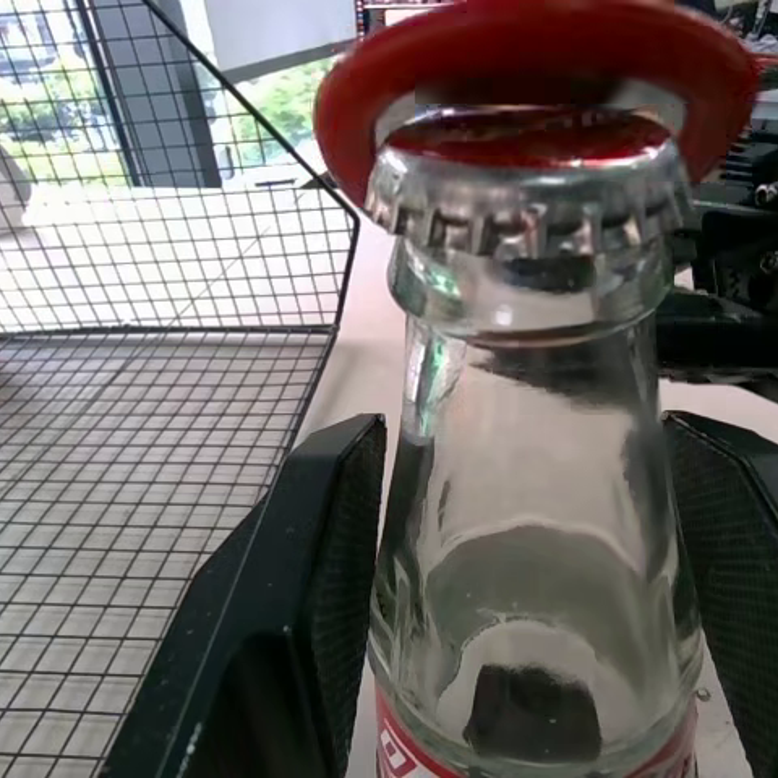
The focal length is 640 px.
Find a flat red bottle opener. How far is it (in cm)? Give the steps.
Pixel: (535, 67)
Endpoints: (313, 110), (758, 77)
Size in the image = sqrt((758 - 313)**2 + (110 - 77)**2) = 446 px
True size ~ 4.5 cm
Depth = focal length * true size / size in the image = 640 * 4.5 / 446 = 6.5 cm
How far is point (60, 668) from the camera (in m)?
0.20
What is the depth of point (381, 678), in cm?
9.7
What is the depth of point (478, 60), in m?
0.06
